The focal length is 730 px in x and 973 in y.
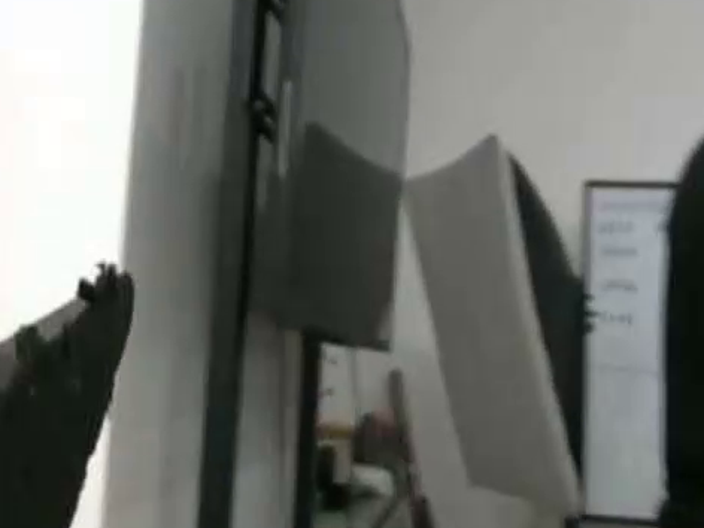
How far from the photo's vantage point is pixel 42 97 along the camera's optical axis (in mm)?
913

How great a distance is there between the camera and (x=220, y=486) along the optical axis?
96.3 centimetres

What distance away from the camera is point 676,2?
2.692 metres

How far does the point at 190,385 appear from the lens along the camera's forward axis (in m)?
1.056

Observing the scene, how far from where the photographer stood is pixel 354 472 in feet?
7.300

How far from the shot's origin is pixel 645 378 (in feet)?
8.236

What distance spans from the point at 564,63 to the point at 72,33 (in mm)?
2219

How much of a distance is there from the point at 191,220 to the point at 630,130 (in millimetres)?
2094

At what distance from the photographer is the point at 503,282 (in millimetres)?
1648

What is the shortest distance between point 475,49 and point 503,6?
168 millimetres

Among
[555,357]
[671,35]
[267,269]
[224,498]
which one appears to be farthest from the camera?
[671,35]

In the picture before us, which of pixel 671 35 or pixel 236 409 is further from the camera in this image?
pixel 671 35

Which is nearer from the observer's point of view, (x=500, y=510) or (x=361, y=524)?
(x=361, y=524)

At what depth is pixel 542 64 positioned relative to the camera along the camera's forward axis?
9.132 feet

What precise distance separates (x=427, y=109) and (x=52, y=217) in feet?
6.983

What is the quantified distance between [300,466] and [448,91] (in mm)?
1695

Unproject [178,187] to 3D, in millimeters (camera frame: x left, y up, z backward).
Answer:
(238, 78, -1002)

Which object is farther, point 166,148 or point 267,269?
point 166,148

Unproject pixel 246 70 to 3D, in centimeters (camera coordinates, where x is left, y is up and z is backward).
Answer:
(14.1, 19.4, -98.4)

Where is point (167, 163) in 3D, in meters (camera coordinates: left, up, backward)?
(0.245, 0.100, -0.973)

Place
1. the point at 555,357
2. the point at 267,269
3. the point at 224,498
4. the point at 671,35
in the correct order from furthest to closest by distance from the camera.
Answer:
the point at 671,35 → the point at 555,357 → the point at 224,498 → the point at 267,269

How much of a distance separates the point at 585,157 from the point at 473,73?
498 millimetres

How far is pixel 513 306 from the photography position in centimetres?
164.2
